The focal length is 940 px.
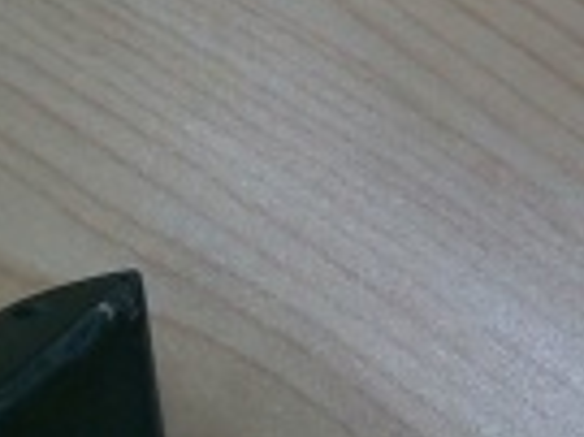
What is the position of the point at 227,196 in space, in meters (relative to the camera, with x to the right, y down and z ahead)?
(-0.007, -0.003, 0.118)

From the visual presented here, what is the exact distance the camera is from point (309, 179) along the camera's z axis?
4.59 inches

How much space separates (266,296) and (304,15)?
4.1 cm

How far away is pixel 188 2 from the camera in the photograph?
13.4 cm

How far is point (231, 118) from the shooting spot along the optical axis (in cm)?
12.3

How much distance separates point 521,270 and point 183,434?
4.0cm

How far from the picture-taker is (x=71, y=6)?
13.8 centimetres

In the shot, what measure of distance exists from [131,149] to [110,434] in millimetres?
52

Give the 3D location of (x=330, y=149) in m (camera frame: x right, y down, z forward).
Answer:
(0.005, -0.008, 0.118)

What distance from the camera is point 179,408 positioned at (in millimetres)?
106

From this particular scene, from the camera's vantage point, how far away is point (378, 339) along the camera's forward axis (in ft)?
0.34

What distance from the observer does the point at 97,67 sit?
5.18 inches

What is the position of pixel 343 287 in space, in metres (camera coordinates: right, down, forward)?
(0.006, 0.008, 0.109)

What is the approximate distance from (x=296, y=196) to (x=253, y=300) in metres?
0.01

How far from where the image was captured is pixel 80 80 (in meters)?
0.13

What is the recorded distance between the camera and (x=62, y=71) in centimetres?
13.3
